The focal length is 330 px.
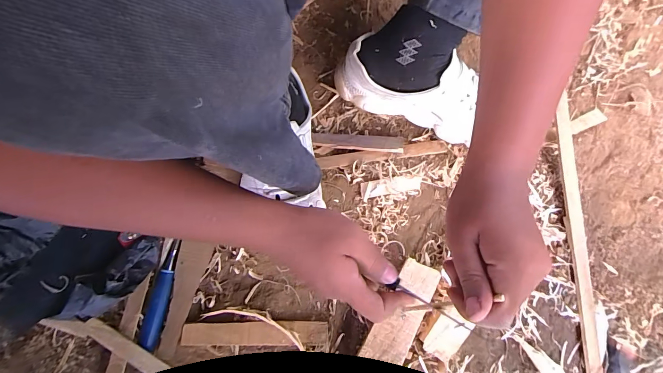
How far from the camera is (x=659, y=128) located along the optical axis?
510 mm

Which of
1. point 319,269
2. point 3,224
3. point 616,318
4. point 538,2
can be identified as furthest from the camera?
point 616,318

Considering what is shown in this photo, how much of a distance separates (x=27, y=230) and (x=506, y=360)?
67.4 cm

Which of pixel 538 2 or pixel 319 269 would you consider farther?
pixel 319 269

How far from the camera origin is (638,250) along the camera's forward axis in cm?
51.3

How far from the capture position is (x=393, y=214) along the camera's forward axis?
0.498 m

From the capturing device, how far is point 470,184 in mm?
270

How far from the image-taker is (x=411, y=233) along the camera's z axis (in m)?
0.503

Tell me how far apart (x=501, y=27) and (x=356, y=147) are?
28.1 cm

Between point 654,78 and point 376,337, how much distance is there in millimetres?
579

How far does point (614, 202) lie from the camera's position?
506 mm

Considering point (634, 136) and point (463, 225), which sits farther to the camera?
point (634, 136)

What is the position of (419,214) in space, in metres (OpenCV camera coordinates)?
(0.133, 0.042, 0.503)

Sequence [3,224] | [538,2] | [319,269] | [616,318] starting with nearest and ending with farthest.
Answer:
[538,2]
[319,269]
[3,224]
[616,318]

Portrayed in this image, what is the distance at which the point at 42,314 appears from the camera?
442 mm

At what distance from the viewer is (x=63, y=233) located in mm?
450

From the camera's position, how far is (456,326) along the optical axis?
452mm

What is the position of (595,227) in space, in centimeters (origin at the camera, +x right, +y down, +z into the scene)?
(40.2, 6.2, 50.8)

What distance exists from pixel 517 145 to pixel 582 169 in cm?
35.2

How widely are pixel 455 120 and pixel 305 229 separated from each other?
0.986ft

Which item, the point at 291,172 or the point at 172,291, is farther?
the point at 172,291

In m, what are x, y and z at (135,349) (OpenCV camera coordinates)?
(-0.263, 0.219, 0.448)

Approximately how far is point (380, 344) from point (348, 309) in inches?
2.74
